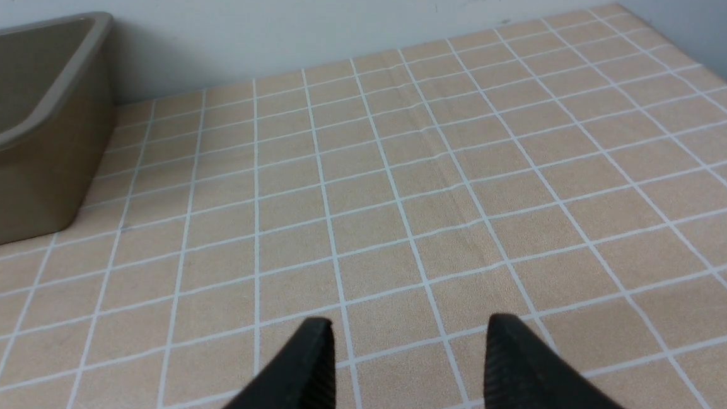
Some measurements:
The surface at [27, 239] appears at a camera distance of 0.415 meters.
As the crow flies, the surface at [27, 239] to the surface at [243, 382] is 0.227 meters.
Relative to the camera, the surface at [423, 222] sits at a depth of 0.359 meters.
